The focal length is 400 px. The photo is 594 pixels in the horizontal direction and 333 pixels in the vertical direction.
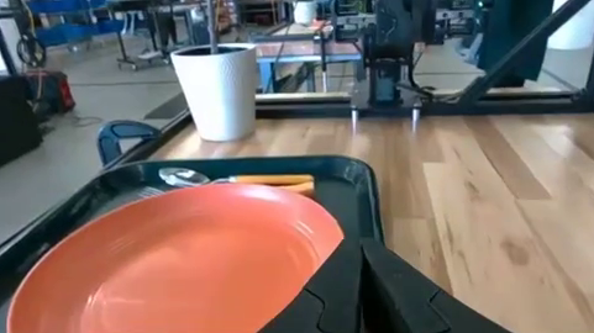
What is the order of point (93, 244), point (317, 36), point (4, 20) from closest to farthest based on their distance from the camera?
1. point (93, 244)
2. point (317, 36)
3. point (4, 20)

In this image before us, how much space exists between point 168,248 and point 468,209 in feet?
1.030

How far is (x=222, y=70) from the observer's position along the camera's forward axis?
2.055 feet

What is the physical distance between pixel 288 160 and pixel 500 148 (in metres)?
0.306

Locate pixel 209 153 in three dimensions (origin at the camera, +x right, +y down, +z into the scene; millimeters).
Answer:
(-135, -19, 635)

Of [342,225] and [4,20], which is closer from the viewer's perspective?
[342,225]

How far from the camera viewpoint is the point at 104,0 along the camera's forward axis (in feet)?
17.580

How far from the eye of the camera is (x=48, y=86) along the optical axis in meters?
4.470

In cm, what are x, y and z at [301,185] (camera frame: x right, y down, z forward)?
(0.7, 2.3, 47.1)

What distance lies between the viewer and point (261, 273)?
34.7cm

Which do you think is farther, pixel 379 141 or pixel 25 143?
pixel 25 143

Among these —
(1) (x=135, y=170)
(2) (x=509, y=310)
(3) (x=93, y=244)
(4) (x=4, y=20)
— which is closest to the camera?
(2) (x=509, y=310)

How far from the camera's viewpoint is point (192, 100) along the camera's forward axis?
2.182ft

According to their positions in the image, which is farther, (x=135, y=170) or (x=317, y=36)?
(x=317, y=36)

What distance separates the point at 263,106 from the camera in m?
0.790

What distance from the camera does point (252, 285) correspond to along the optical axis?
33.3 cm

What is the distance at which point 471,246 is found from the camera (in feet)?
1.178

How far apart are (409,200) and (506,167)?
159mm

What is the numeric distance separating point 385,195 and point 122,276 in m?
0.285

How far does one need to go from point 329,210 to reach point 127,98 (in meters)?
4.887

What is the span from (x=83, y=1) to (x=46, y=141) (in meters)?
2.275

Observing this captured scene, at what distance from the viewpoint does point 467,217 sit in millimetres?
404

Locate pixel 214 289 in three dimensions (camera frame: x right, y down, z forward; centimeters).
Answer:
(-6.9, 10.3, 33.6)
